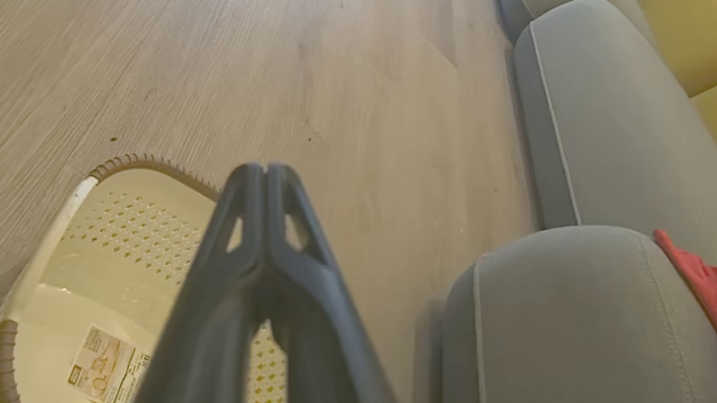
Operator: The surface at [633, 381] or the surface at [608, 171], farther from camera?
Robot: The surface at [608, 171]
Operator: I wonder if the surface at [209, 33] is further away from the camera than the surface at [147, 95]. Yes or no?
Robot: Yes
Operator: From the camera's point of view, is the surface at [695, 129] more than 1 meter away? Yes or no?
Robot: Yes
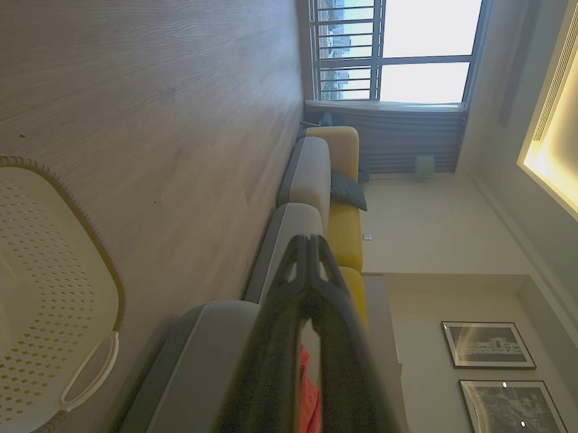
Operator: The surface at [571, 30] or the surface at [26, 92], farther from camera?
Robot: The surface at [571, 30]
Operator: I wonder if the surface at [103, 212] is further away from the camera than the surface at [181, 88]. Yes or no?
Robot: No
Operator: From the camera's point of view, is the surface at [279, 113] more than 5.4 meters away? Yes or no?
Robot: No
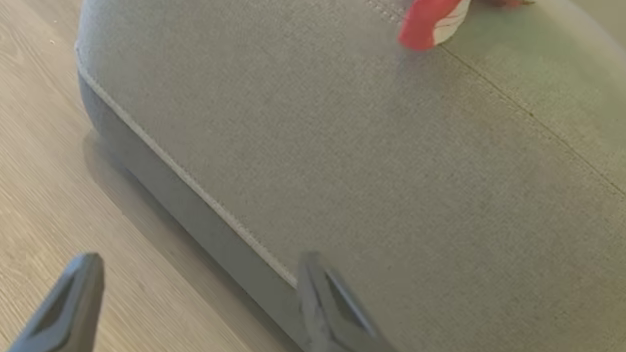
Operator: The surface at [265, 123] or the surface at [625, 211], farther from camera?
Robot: The surface at [265, 123]
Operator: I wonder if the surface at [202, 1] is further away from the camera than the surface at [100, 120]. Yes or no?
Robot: No
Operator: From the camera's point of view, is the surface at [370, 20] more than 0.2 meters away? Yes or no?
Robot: Yes
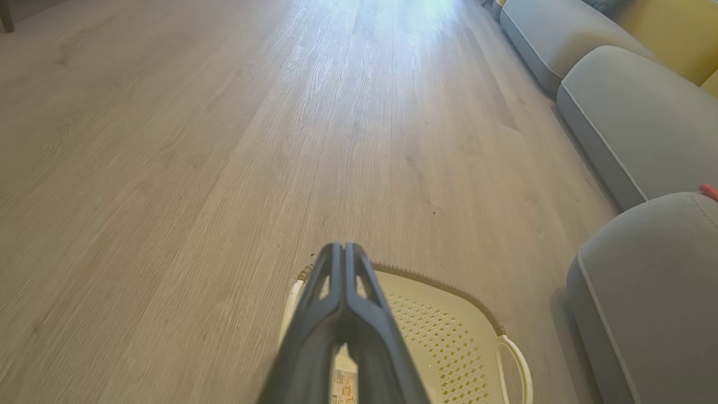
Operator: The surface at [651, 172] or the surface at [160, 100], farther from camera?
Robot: The surface at [651, 172]
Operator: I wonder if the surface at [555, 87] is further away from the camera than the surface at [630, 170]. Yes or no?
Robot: Yes
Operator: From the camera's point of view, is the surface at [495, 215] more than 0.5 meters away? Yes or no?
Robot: Yes
